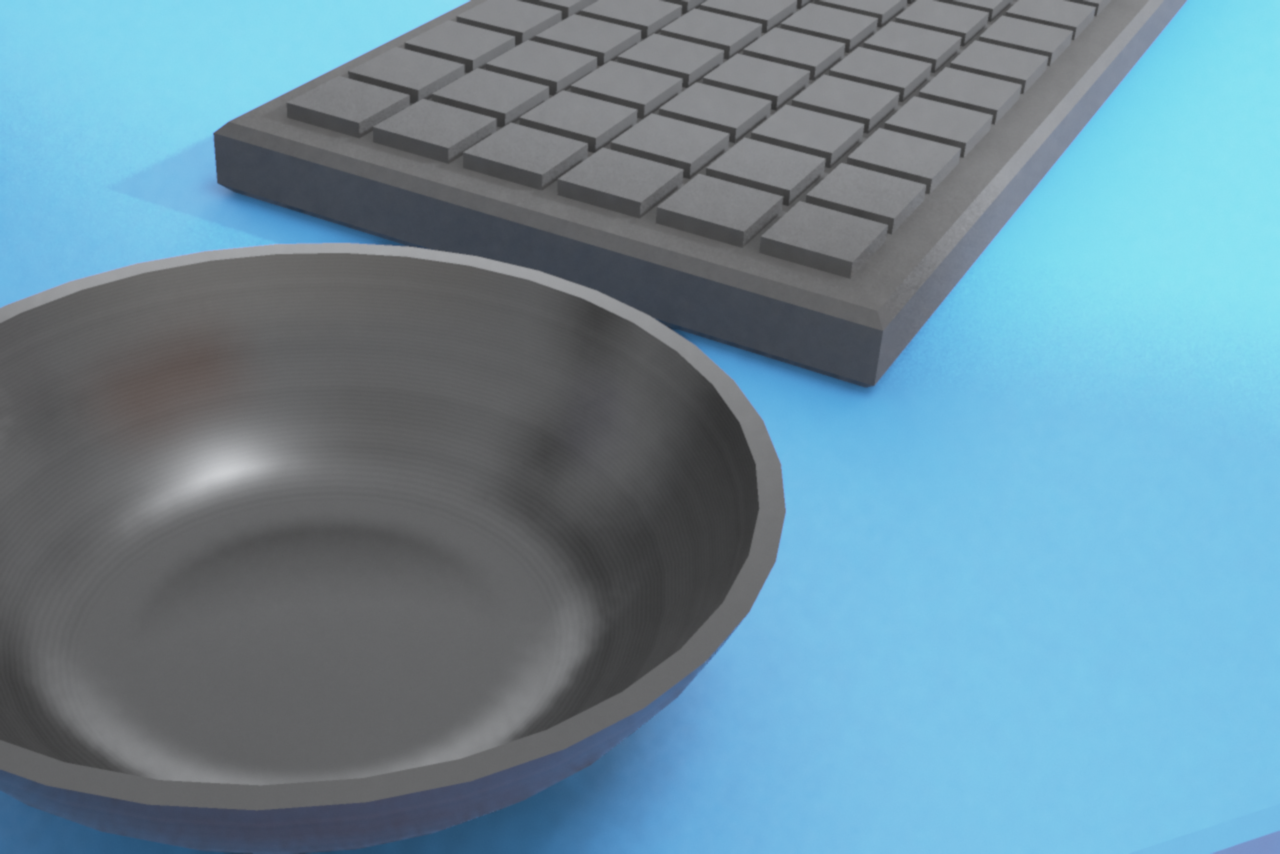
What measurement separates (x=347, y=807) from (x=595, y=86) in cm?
20.3

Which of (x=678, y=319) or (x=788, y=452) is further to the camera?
(x=678, y=319)

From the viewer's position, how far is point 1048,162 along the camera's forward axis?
1.115 ft

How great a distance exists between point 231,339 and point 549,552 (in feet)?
0.177

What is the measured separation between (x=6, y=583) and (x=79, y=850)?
0.037 metres

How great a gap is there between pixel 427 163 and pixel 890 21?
12.8 centimetres

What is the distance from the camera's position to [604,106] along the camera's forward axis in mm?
318

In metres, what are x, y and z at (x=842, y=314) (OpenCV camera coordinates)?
(0.032, -0.018, 0.266)

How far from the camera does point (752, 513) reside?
0.630 ft

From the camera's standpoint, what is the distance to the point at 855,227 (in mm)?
282

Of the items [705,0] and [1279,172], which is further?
[705,0]

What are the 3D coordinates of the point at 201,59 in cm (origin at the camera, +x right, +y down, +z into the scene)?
(-9.5, -8.0, 37.1)

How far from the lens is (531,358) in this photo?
232 mm

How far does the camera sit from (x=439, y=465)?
0.764ft

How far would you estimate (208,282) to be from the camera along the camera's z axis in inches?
9.12

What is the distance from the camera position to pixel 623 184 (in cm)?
29.0

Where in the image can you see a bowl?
[353,540]
